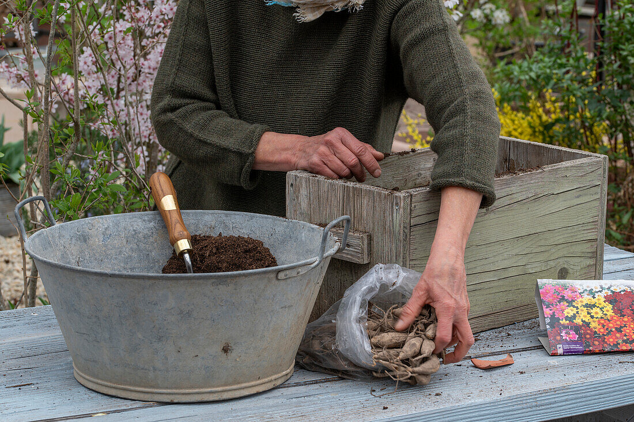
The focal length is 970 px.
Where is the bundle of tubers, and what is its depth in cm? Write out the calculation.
Position in the image: (404, 345)
Opposite edges: (370, 304), (430, 379)
Span in pixels = sqrt((430 - 370)^2 + (379 - 304)^2) = 96 px
Real span: about 12.3 cm
Distance from the camera = focal length * real span / span in pixels = 970 * 12.3 / 96 = 124.3 cm
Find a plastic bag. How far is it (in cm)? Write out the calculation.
Position in the image: (349, 323)
Opposite edges: (315, 369), (400, 266)
Span in pixels = sqrt((400 - 315)^2 + (369 - 266)^2) = 134 px
Real span: about 17.7 cm
Distance from the camera = focal length * real span / span in pixels = 970 * 17.7 / 134 = 128.1 cm
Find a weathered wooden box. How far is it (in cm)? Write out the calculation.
Position in the image: (499, 233)
Opposite edges: (289, 215), (603, 223)
Span in pixels = sqrt((603 - 289)^2 + (223 - 215)^2) = 314 px
Real span: about 46.5 cm
Distance from the camera = focal length * real span / span in pixels = 970 * 46.5 / 314 = 143.6 cm
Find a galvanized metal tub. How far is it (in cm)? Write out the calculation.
Position in the image: (178, 308)
Opposite edges: (49, 296), (310, 308)
Span in pixels = sqrt((310 - 49)^2 + (308 - 296)^2) = 261 px
Real span: about 32.1 cm
Distance from the camera = focal length * real span / span in pixels = 970 * 32.1 / 261 = 119.3 cm
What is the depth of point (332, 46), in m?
1.57
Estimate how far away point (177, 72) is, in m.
1.56
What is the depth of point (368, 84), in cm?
157.0
